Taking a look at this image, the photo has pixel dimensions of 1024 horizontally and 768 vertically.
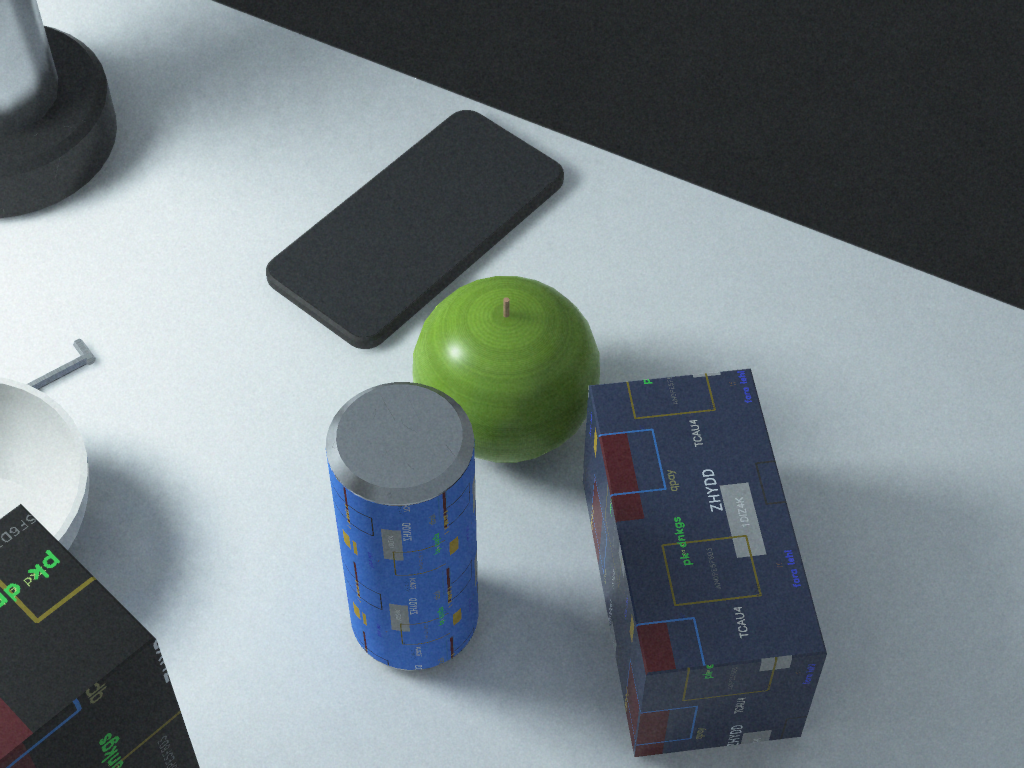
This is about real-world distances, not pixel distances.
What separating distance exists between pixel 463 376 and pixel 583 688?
0.448ft

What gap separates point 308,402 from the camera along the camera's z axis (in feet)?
2.605

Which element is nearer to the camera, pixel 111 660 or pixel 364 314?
pixel 111 660

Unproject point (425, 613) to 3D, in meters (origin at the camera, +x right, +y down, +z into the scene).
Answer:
(-0.033, 0.088, 0.673)

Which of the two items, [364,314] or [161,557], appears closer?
[161,557]

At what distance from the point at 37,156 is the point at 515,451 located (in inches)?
11.20

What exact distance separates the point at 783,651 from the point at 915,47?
5.137 feet

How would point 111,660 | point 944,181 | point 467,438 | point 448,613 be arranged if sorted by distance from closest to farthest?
point 111,660
point 467,438
point 448,613
point 944,181

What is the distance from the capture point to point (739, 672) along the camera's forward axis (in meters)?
0.643

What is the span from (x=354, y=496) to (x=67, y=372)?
243 millimetres

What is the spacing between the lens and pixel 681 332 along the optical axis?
2.686 feet

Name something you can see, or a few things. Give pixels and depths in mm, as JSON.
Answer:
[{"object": "box", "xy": [698, 564], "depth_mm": 661}, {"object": "phone", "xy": [414, 228], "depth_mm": 846}]

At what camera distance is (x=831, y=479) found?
77.0 centimetres

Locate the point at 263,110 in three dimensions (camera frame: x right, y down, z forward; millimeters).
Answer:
(-129, -142, 904)

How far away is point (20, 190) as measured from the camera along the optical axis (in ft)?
2.766

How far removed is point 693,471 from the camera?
68.6cm

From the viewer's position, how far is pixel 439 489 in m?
0.611

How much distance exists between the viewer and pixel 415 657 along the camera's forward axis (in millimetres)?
700
